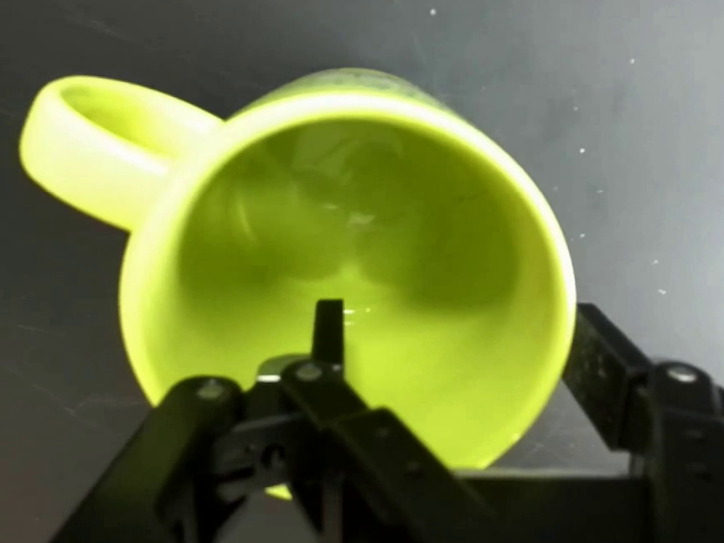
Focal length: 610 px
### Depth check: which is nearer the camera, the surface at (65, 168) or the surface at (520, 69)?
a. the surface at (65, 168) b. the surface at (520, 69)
a

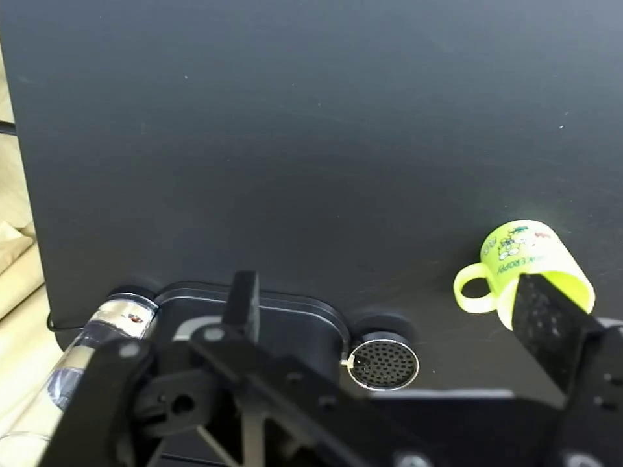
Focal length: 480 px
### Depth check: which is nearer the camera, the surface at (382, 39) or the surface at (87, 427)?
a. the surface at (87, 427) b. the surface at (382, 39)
a

